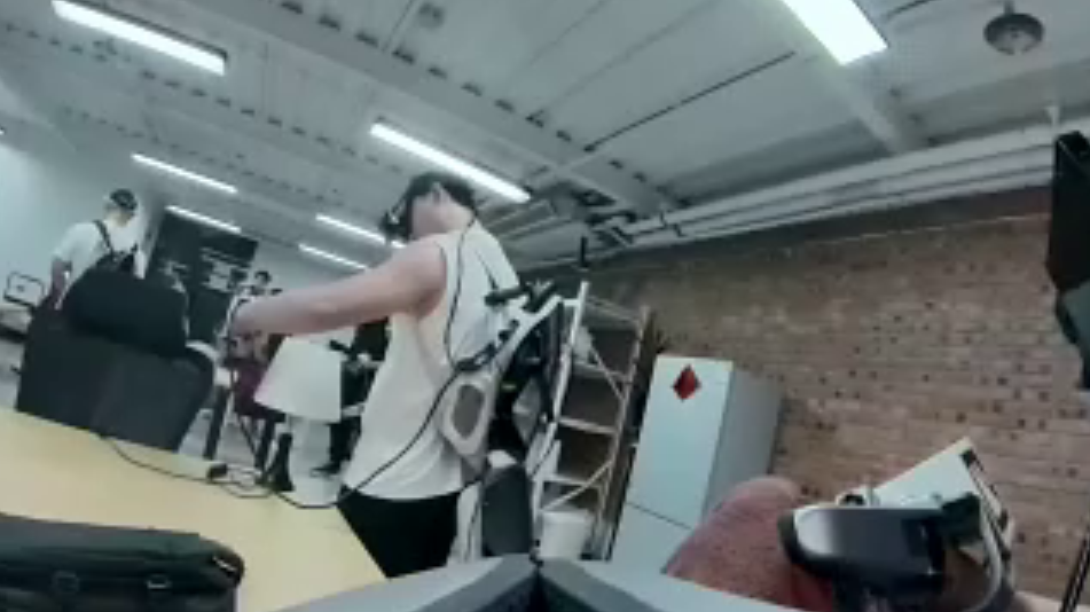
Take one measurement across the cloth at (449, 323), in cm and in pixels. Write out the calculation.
Physical size ~ 68.6 cm
Edge pixels: (399, 497), (479, 223)
Size in pixels = sqrt((479 - 399)**2 + (497 - 223)**2) = 285 px
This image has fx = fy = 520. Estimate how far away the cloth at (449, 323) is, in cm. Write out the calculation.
Distance from the camera = focal length * physical size / size in pixels = 520 * 68.6 / 285 = 125.2 cm
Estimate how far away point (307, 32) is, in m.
2.79
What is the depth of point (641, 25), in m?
2.34
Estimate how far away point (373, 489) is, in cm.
115.3
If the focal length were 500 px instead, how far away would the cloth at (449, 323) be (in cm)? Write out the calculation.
Distance from the camera = focal length * physical size / size in pixels = 500 * 68.6 / 285 = 120.4 cm
